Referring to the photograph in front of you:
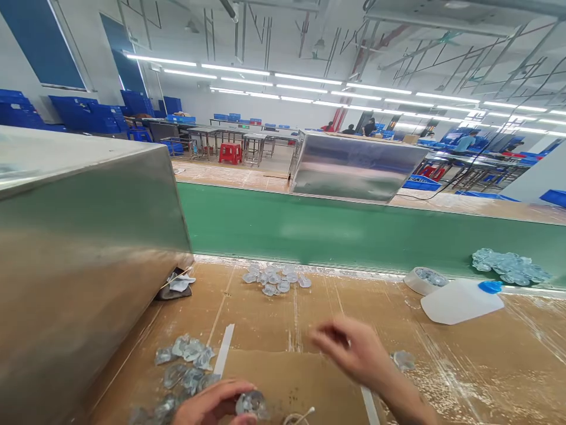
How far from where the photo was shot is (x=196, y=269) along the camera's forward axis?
0.48 meters

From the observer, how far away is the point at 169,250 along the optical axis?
0.36 m

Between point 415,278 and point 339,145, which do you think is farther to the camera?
point 339,145

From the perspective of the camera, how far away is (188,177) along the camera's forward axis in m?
1.09

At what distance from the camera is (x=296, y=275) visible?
49.7 cm

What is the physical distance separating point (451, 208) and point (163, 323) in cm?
158.6

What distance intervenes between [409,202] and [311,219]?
0.63 meters

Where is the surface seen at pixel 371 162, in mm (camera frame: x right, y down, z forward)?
(446, -333, 966)

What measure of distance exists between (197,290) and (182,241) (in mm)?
161

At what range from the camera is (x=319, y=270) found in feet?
1.79

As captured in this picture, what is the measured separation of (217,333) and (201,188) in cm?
99.2

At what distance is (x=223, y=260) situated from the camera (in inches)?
20.78

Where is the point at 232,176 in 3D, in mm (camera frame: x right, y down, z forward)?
(-332, -309, 1190)

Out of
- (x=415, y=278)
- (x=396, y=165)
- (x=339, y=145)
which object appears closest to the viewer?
(x=415, y=278)

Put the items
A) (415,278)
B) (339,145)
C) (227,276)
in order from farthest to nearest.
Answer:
1. (339,145)
2. (415,278)
3. (227,276)

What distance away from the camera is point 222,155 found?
3.95m

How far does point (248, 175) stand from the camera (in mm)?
1239

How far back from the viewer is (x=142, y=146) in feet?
0.82

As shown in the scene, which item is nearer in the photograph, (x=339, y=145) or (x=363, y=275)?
(x=363, y=275)

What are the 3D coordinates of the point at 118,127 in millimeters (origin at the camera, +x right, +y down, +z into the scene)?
(-4734, -3224, 5066)

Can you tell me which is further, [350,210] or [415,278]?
[350,210]

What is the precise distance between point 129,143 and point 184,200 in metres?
1.10

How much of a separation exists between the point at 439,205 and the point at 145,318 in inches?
61.76
